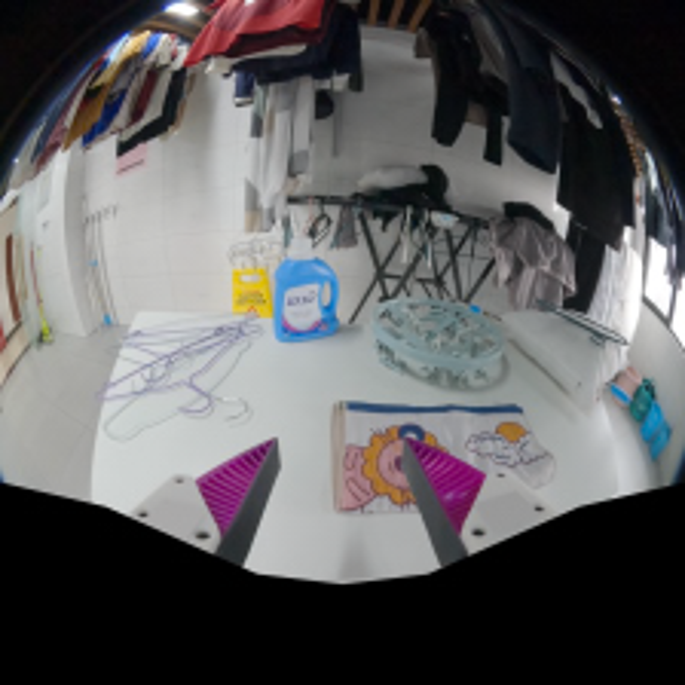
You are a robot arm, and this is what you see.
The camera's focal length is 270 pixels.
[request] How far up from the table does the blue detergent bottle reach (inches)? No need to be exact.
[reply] 8 in.
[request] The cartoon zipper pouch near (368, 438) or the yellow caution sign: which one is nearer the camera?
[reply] The cartoon zipper pouch.
